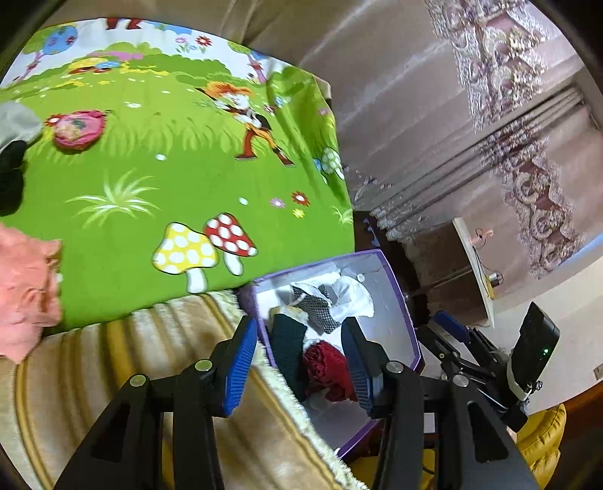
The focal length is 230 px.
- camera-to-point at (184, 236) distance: 0.21 metres.
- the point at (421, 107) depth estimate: 0.62 metres.
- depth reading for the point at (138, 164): 0.20 metres.
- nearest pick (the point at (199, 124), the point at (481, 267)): The point at (199, 124).
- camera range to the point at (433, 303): 1.71 metres.
